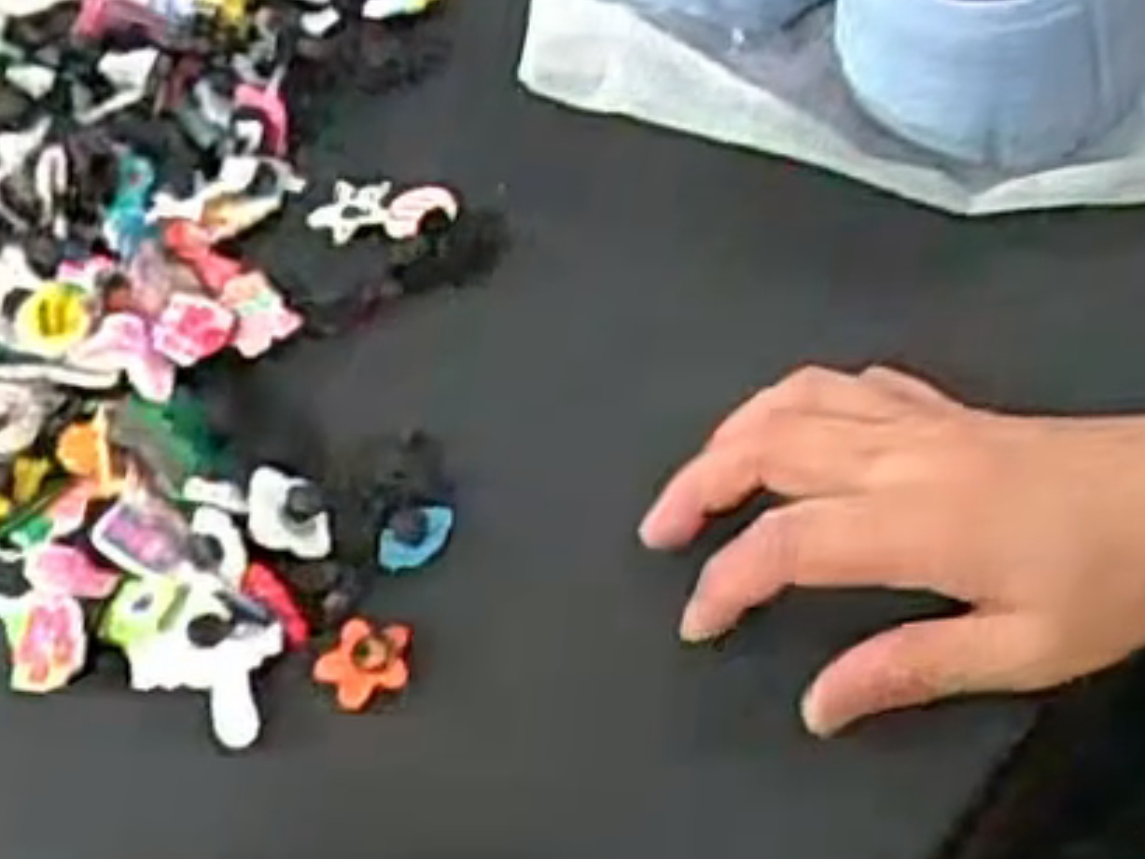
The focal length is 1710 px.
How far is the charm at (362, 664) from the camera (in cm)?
46.8
